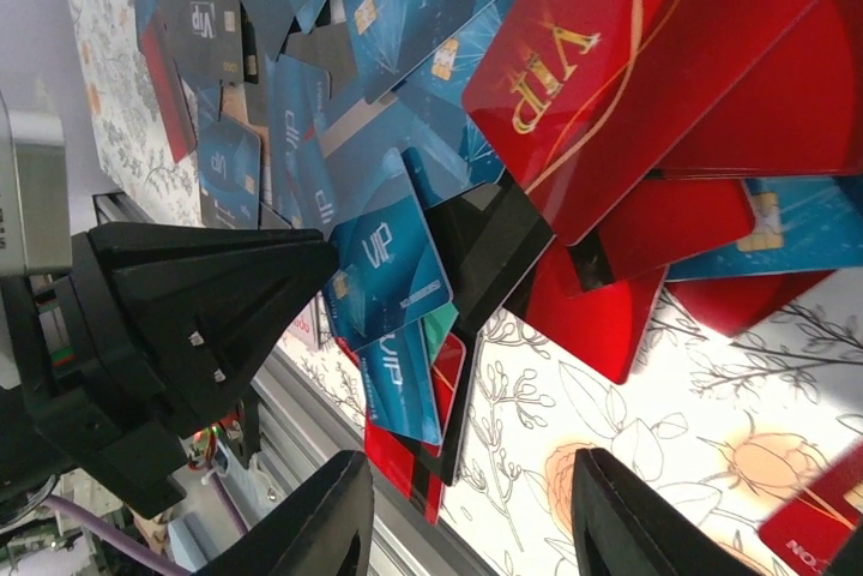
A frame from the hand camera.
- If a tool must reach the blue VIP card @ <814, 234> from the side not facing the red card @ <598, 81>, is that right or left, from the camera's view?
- Right
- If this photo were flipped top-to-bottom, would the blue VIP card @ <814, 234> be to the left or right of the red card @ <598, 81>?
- Right
